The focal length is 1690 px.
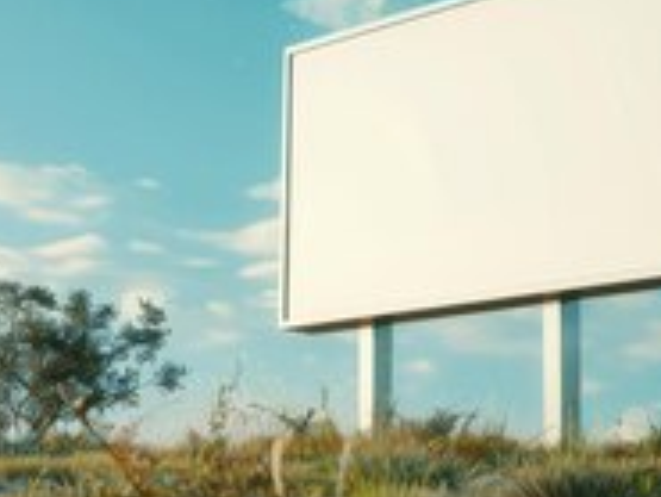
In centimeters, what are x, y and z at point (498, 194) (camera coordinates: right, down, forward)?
(163, -52, 1630)

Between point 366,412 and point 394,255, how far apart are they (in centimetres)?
178

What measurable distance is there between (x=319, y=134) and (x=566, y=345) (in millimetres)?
4212

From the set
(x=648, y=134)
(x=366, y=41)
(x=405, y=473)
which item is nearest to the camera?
(x=405, y=473)

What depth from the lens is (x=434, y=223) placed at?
17000 mm

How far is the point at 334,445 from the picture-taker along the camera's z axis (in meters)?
10.3

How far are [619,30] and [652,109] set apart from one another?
3.01ft

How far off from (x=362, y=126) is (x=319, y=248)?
1.42 meters

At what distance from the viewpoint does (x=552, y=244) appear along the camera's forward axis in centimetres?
1573

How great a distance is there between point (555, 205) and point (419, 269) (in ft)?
6.43

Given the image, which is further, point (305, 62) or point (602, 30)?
point (305, 62)

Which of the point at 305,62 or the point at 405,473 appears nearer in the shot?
the point at 405,473

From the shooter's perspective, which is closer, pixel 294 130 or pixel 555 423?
pixel 555 423

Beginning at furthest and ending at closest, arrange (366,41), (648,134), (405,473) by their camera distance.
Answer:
1. (366,41)
2. (648,134)
3. (405,473)

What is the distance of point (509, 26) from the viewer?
16544mm

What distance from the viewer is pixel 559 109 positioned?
15823 millimetres

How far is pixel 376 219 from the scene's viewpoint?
58.2 ft

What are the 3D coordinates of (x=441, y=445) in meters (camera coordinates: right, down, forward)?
(0.66, 1.17, 10.07)

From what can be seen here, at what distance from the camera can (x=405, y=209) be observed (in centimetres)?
1734

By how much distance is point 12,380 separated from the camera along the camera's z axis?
97.8 feet

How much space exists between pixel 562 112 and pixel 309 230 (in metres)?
3.84

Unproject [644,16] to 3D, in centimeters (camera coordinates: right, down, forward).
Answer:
(287, -212, 1524)

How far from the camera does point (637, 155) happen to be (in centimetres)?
1503
